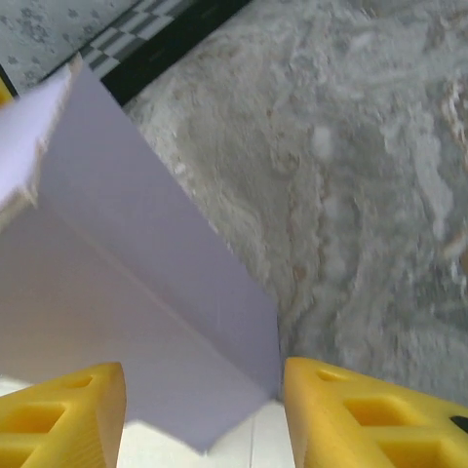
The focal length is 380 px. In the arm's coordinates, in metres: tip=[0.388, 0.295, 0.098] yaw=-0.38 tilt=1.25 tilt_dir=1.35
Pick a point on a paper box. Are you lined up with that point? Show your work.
Paper box: pixel (57, 255)
Where the gripper would land if it went straight down: (297, 456)
Offset right in the image: about -0.010 m
Offset up in the image: about 0.010 m
Image right, in the arm's axes = (cos(yaw), sin(yaw)) = (cos(-0.38), sin(-0.38)) = (0.929, -0.371)
Image up, in the arm's axes = (-sin(yaw), cos(yaw)) = (0.371, 0.929)
Move = offset right * image right + offset up * image up = -0.010 * (0.929, -0.371) + 0.010 * (0.371, 0.929) = (-0.006, 0.013) m
New position = tip + move = (0.388, 0.295) + (-0.006, 0.013) = (0.382, 0.308) m
Length of the move = sqrt((-0.006)^2 + 0.013^2) = 0.014 m
Lined up (within 0.02 m)? 0.014 < 0.02, so yes
